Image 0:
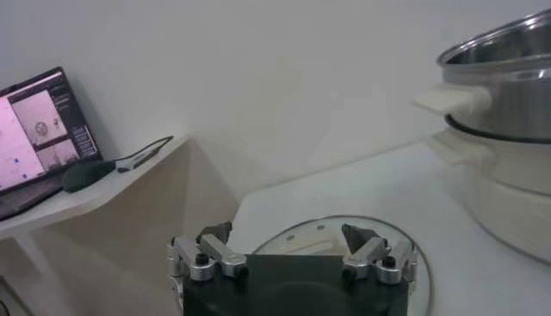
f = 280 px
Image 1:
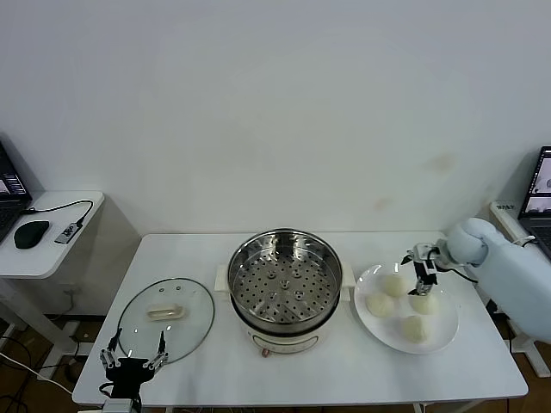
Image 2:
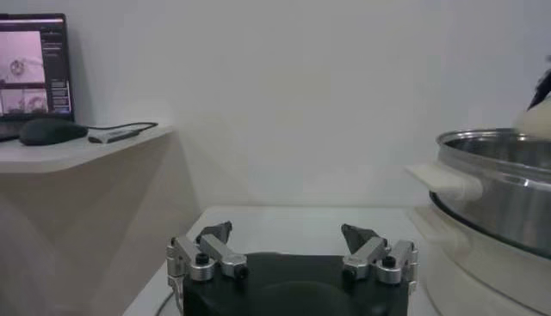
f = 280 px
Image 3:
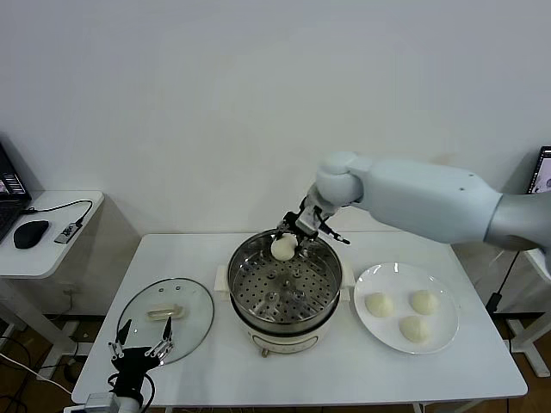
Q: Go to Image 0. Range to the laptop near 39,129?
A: Around 28.6 inches
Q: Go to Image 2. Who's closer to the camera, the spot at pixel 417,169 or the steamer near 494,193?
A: The steamer near 494,193
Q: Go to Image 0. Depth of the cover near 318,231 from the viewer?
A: Around 19.1 inches
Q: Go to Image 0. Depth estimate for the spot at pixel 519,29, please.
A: Around 14.7 inches
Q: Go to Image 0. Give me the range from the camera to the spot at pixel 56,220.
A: Around 16.8 inches
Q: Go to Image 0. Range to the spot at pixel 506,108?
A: Around 9.7 inches
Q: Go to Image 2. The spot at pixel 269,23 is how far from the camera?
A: Around 24.1 inches
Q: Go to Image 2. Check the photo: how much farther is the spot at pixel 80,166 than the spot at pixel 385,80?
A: Around 4.9 inches
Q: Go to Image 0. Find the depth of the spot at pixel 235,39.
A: Around 24.7 inches
